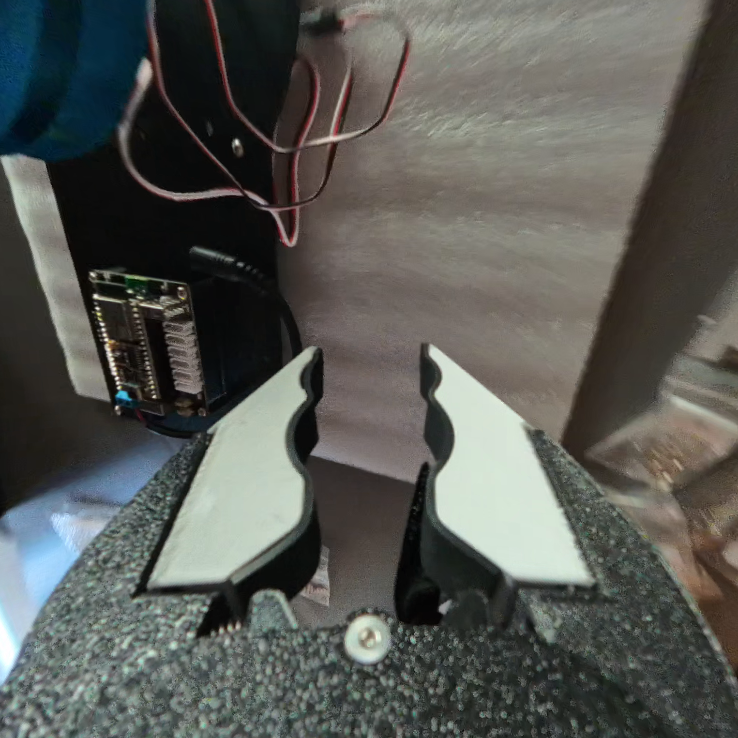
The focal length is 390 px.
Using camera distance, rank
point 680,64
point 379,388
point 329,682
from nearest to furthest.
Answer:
point 329,682 < point 680,64 < point 379,388

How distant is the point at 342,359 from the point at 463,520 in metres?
0.131

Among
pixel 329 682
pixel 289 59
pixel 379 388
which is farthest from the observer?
pixel 379 388

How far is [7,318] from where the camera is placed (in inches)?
11.20

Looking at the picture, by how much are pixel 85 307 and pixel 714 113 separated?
11.50 inches

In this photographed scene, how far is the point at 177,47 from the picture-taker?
0.152m

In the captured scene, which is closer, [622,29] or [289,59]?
[622,29]

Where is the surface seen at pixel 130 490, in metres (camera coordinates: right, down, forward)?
(-0.191, 0.099, 0.309)

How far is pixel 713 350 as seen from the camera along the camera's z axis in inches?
5.48

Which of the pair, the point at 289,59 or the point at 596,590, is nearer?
the point at 596,590

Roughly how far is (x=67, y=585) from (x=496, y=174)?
0.532 feet

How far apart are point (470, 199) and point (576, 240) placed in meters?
0.041

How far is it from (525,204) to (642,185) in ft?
0.117

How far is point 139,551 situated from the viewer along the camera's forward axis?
65mm

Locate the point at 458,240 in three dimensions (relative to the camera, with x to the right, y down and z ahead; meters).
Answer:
(0.035, -0.050, 0.155)

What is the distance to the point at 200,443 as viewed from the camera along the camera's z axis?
0.090m

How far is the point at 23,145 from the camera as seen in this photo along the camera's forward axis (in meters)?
0.126

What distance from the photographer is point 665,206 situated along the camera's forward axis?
13.1cm

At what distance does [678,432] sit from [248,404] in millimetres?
161

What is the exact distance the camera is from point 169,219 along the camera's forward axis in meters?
0.189

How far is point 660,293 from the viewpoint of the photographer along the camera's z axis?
0.458 ft

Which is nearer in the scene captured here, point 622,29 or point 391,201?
point 622,29

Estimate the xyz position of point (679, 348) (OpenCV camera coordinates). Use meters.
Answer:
(0.114, -0.007, 0.143)
